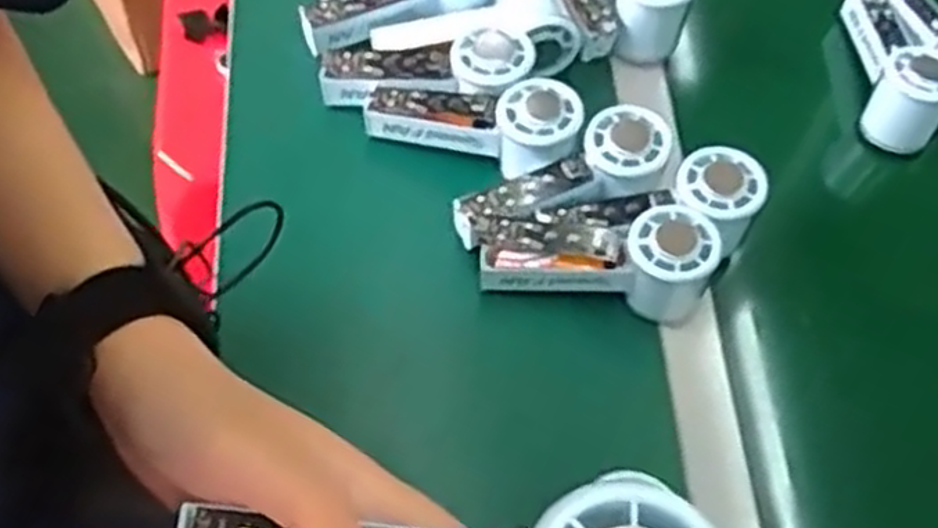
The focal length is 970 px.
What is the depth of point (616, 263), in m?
0.615
